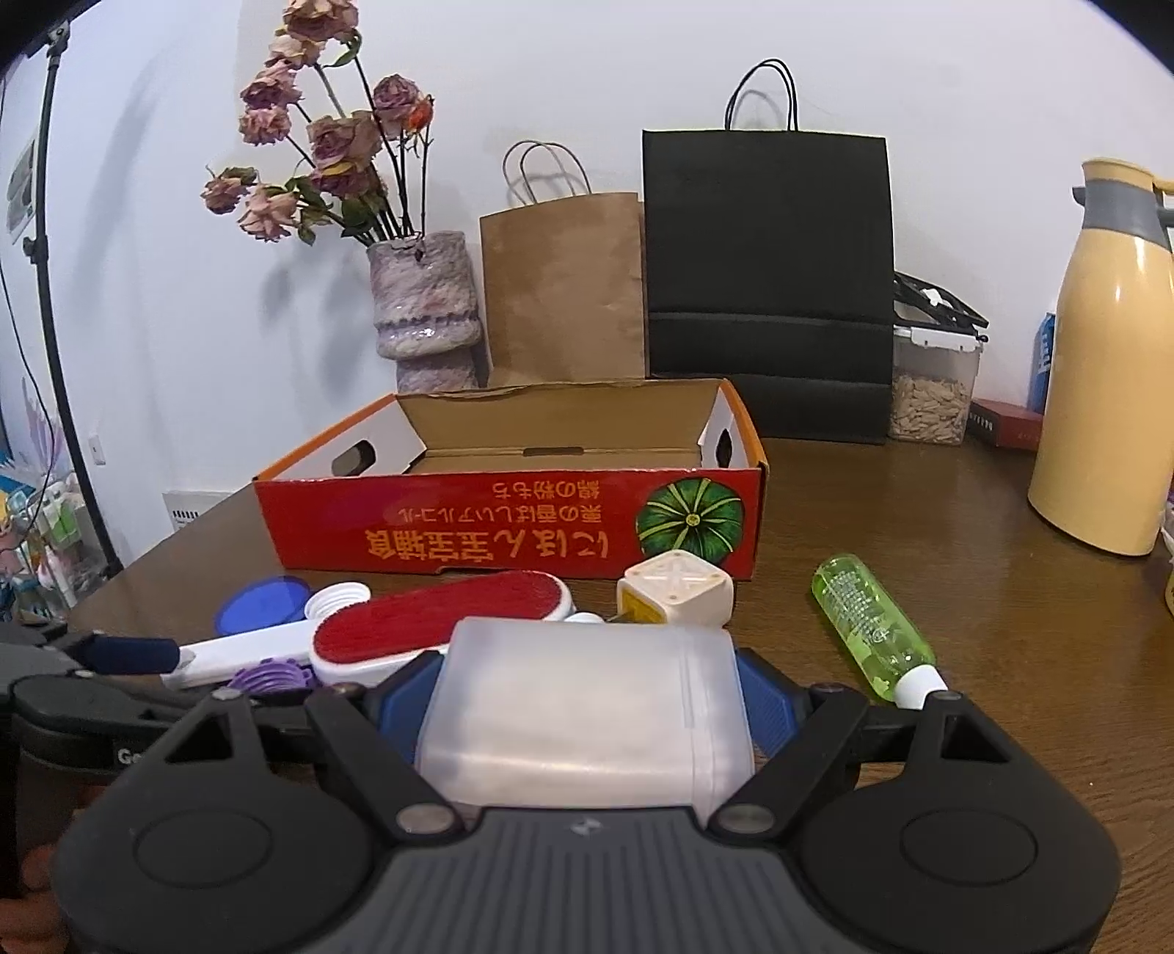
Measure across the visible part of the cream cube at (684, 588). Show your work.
Physical size ≈ 5.7 cm
Edges: (617, 584), (734, 591)
Size in pixels = √((734 - 617)² + (591 - 584)²) = 117 px
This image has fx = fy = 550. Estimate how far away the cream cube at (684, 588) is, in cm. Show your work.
Distance = focal length × physical size / size in pixels = 550 × 5.7 / 117 = 26.8 cm
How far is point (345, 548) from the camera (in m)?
0.336
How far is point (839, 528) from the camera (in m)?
0.356
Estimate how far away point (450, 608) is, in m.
0.253
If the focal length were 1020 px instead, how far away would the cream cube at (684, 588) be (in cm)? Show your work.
Distance = focal length × physical size / size in pixels = 1020 × 5.7 / 117 = 49.7 cm
